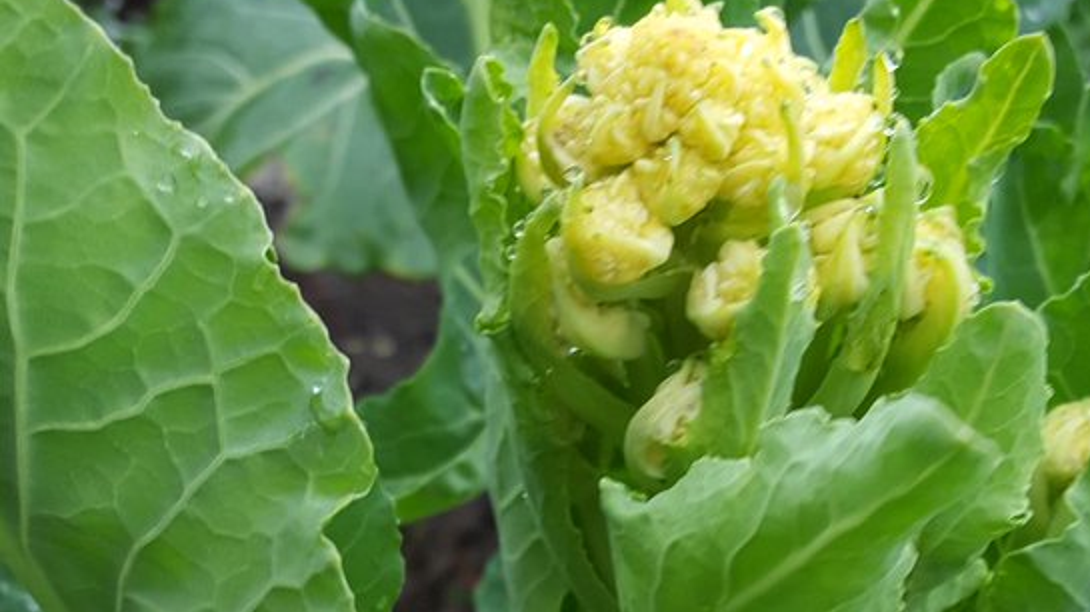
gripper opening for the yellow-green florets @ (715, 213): 7cm
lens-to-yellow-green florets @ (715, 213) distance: 41cm
